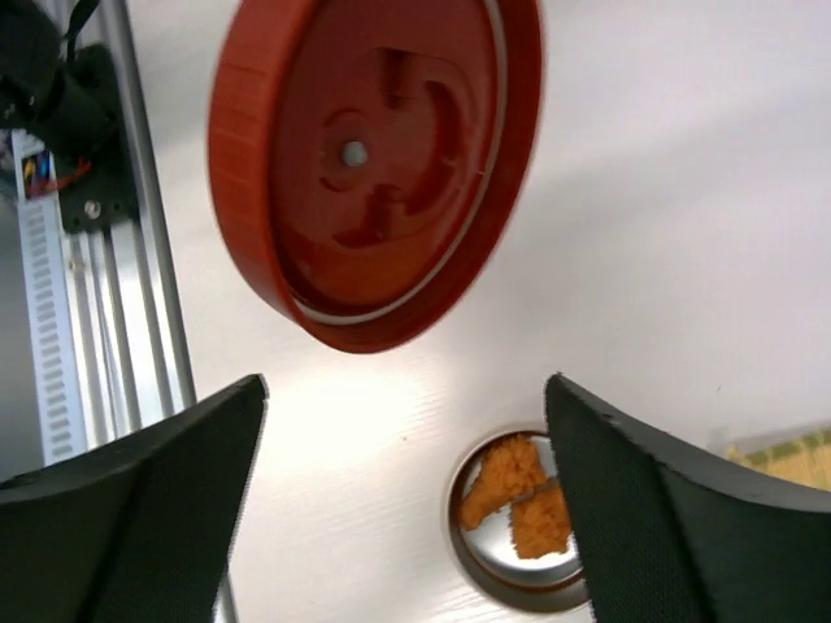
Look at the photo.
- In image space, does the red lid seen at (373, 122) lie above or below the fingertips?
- Above.
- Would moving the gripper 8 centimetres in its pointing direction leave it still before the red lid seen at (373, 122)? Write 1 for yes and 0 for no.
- 0
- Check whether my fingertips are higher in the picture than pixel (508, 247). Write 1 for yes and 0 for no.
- 0.
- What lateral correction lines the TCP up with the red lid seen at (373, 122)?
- Left: 0.8 centimetres.
